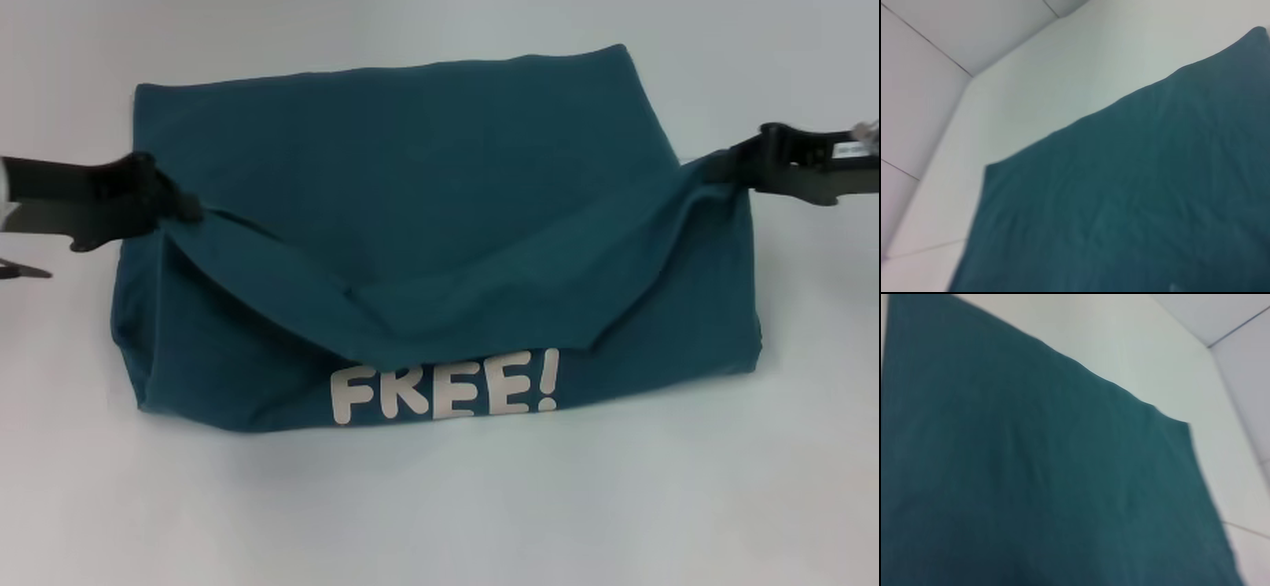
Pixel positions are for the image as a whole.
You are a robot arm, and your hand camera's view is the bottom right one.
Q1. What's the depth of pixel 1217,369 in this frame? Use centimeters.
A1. 105 centimeters from the camera.

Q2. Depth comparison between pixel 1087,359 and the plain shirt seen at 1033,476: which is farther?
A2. It's pixel 1087,359.

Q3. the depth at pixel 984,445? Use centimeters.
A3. Roughly 34 centimeters from the viewpoint.

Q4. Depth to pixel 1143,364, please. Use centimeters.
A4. 69 centimeters, roughly.

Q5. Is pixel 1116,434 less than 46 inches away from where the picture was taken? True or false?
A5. true

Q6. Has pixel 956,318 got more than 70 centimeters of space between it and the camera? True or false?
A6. false

